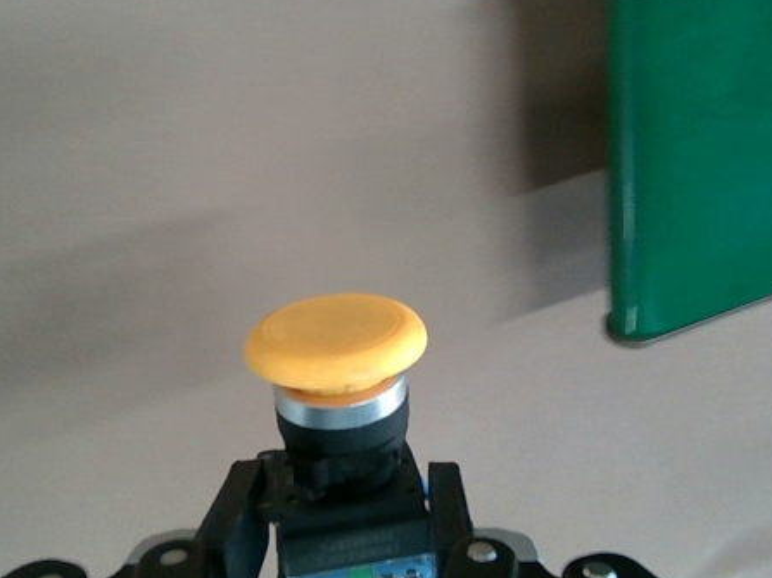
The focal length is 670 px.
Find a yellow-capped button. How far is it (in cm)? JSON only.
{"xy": [327, 345], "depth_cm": 13.9}
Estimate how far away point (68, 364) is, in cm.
28.9
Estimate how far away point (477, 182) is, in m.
0.313
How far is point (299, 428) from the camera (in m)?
0.139
